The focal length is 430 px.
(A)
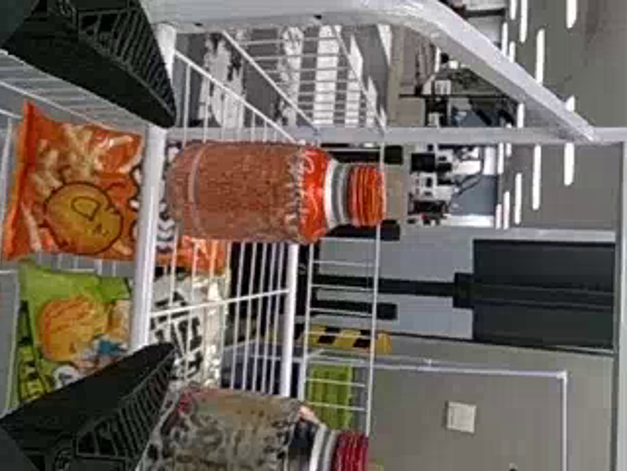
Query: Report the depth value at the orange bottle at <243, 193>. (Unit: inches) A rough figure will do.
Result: 10 inches.
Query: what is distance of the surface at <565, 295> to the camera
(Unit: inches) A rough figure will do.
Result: 49 inches.
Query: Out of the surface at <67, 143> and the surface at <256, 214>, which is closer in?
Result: The surface at <256, 214>.
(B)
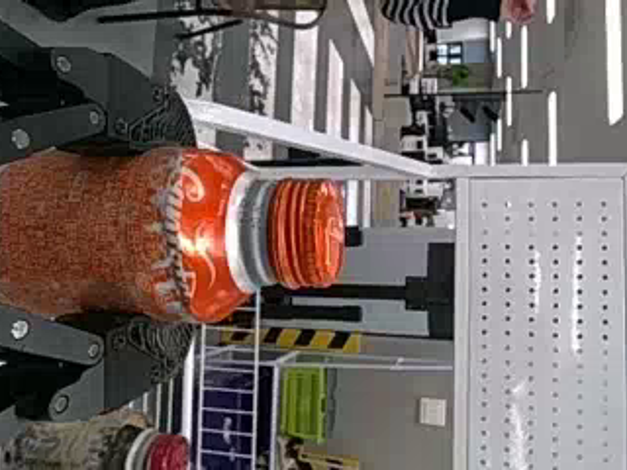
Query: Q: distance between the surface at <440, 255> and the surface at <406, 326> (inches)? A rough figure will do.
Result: 26 inches.
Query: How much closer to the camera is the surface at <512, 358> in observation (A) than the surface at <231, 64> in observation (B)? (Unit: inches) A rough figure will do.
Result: 25 inches.
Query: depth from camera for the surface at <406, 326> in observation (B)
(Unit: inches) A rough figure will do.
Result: 79 inches.
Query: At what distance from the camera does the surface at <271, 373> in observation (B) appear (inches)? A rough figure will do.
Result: 77 inches.
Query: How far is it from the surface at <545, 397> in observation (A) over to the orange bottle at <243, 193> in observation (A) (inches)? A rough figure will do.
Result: 78 inches.
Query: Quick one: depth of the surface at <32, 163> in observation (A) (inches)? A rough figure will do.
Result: 18 inches.
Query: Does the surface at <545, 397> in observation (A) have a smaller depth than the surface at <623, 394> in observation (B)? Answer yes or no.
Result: No.
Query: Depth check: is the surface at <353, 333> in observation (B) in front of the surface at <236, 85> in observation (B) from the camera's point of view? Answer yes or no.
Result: Yes.
